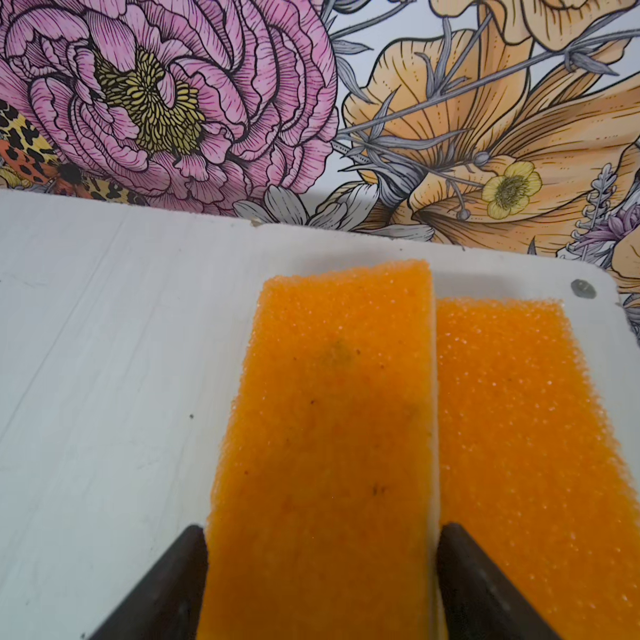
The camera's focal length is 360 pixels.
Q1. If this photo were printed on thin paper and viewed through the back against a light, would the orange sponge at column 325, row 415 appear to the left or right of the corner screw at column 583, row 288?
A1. right

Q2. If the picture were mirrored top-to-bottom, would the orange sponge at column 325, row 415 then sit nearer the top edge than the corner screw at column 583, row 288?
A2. yes

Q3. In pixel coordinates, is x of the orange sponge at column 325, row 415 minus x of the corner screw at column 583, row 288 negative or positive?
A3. negative

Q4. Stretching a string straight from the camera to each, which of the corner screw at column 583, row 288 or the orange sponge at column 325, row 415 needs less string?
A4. the orange sponge

